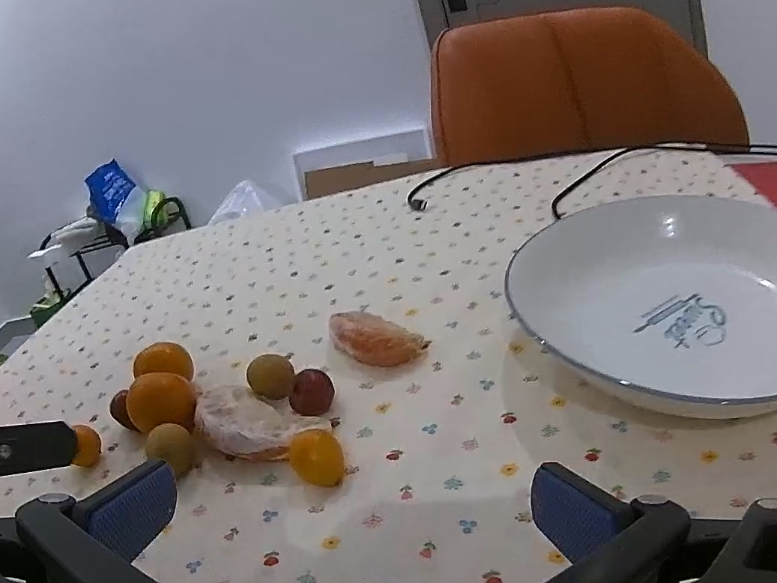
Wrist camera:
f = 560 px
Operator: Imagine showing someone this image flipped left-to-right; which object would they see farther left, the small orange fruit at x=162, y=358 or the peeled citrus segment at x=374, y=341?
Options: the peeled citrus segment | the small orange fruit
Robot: the peeled citrus segment
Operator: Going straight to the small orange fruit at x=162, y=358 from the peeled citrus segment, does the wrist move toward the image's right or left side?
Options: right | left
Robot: left
